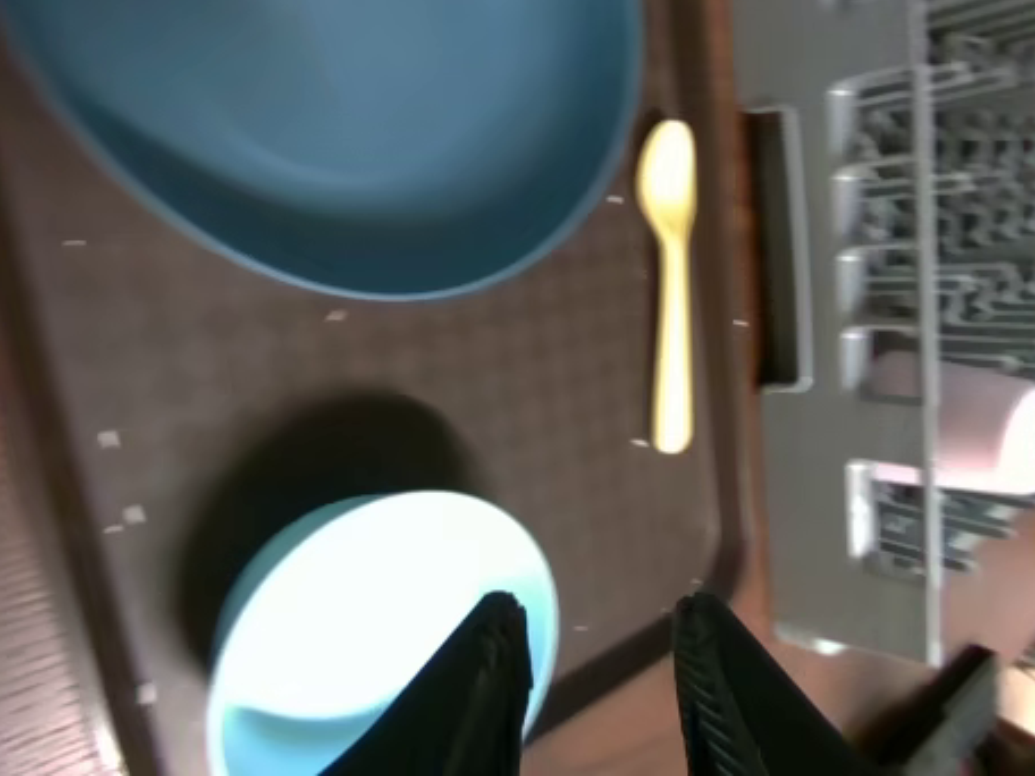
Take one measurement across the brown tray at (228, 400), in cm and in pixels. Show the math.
Physical span: about 30.6 cm
Edges: (2, 370), (734, 303)
Span in pixels = sqrt((734 - 2)^2 + (370 - 303)^2) = 735 px
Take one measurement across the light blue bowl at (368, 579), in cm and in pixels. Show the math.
Physical span: about 11.3 cm
Edges: (216, 659), (554, 594)
Span in pixels = sqrt((554 - 216)^2 + (659 - 594)^2) = 344 px
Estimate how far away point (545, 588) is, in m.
0.274
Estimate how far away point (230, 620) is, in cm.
22.5
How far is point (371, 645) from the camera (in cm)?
27.8
